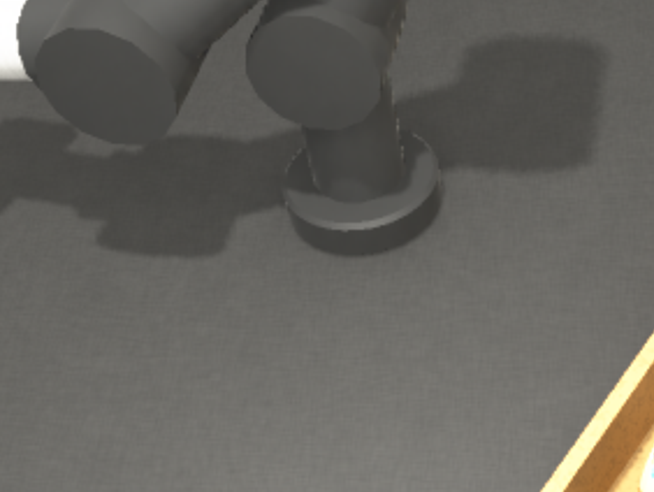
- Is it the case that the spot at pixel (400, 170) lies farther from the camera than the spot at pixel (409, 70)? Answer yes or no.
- no
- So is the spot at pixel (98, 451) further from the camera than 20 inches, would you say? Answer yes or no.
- yes
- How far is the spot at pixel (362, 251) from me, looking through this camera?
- roughly 38.9 inches
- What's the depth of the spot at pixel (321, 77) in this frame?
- roughly 34.9 inches
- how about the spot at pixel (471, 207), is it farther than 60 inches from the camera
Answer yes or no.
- no
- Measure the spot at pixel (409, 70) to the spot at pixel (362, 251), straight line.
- roughly 9.7 inches
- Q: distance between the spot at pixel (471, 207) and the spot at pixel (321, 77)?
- roughly 7.7 inches
